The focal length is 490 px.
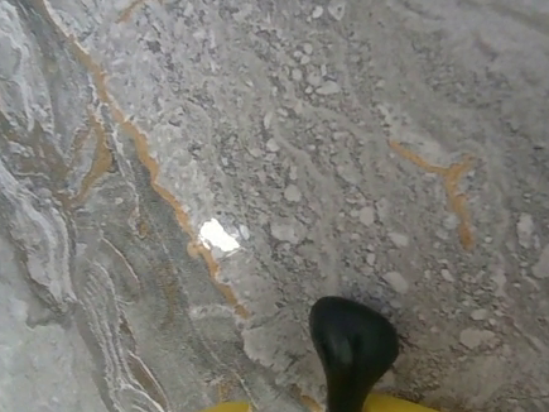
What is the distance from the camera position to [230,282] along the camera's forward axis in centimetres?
10.1

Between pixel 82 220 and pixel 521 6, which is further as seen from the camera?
pixel 82 220

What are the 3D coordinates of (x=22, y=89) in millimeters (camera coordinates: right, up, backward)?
(-60, 28, -122)

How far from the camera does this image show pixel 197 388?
4.36 inches

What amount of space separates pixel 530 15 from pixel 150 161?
75 millimetres

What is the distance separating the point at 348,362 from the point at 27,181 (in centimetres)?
9.4

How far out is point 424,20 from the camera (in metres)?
0.07

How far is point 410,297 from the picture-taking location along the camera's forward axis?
0.08 meters

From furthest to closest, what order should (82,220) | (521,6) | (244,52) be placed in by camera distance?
(82,220) → (244,52) → (521,6)

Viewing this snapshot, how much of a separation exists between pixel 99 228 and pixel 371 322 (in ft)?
0.23

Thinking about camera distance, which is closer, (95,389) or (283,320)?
(283,320)

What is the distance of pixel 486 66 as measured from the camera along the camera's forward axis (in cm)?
7.2

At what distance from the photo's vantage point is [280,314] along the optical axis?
0.317ft

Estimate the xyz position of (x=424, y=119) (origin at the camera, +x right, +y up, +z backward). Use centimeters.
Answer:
(2.4, 1.4, -7.8)

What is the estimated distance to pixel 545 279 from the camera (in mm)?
72

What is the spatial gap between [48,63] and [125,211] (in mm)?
38

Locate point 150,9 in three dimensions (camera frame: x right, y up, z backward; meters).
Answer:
(-0.024, 0.038, -0.100)

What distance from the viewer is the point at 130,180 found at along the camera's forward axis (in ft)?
0.36

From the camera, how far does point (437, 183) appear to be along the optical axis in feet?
0.26

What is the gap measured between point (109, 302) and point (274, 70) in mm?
69

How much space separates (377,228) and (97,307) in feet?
0.25

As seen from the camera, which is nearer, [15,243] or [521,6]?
[521,6]

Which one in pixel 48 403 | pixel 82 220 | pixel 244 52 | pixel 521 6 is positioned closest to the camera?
pixel 521 6
